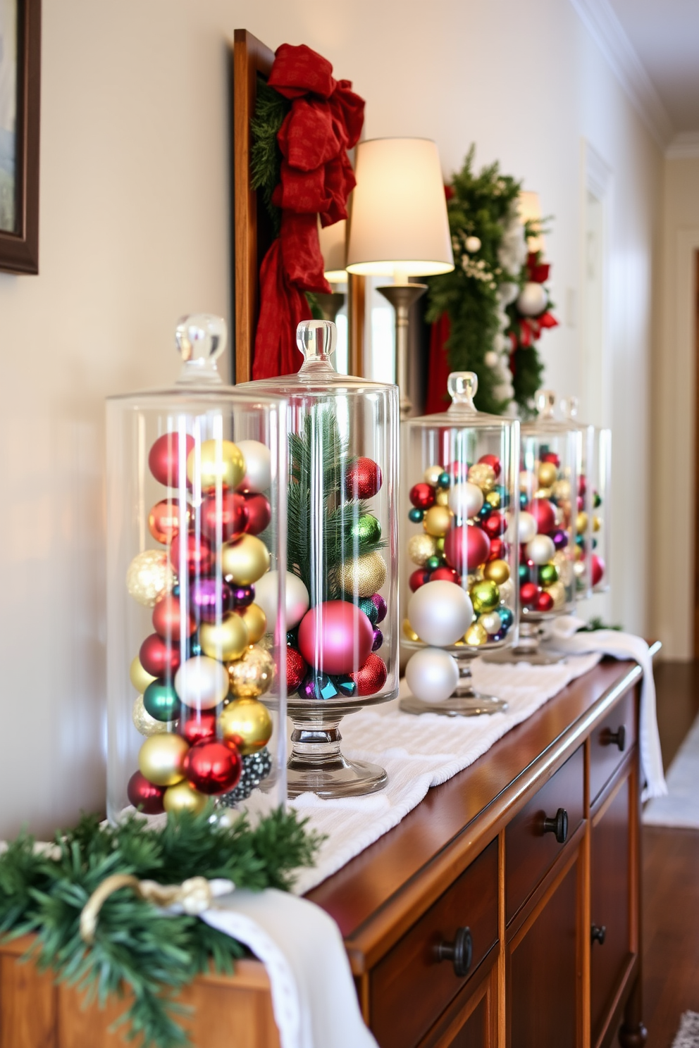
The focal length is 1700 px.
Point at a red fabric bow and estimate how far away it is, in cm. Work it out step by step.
Pixel: (303, 198)
Edge pixels: (277, 374), (322, 57)
Span in pixels = √((322 − 277)² + (374 − 57)²) = 320 px
Real span ≈ 40.7 cm
Distance = focal length × real span ÷ span in pixels = 1700 × 40.7 ÷ 320 = 216.2 cm
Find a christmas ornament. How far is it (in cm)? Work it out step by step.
Pixel: (335, 637)
Edge pixels: (299, 632), (372, 641)
Span in pixels = √((372 − 299)² + (641 − 632)²) = 74 px
Real span ≈ 8.1 cm
Distance = focal length × real span ÷ span in pixels = 1700 × 8.1 ÷ 74 = 186.1 cm
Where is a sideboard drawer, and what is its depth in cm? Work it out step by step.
Pixel: (535, 832)
Edge pixels: (507, 920), (580, 746)
Span in pixels = √((580 − 507)² + (920 − 746)²) = 189 px
Real span ≈ 23.0 cm
Distance = focal length × real span ÷ span in pixels = 1700 × 23.0 ÷ 189 = 206.9 cm
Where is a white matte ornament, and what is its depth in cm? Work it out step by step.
Pixel: (440, 612)
Edge pixels: (417, 589), (462, 636)
Span in pixels = √((462 − 417)² + (636 − 589)²) = 65 px
Real span ≈ 8.6 cm
Distance = focal length × real span ÷ span in pixels = 1700 × 8.6 ÷ 65 = 224.9 cm
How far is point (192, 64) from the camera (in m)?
2.042
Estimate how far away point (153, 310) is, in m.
1.959
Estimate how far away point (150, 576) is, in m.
1.668
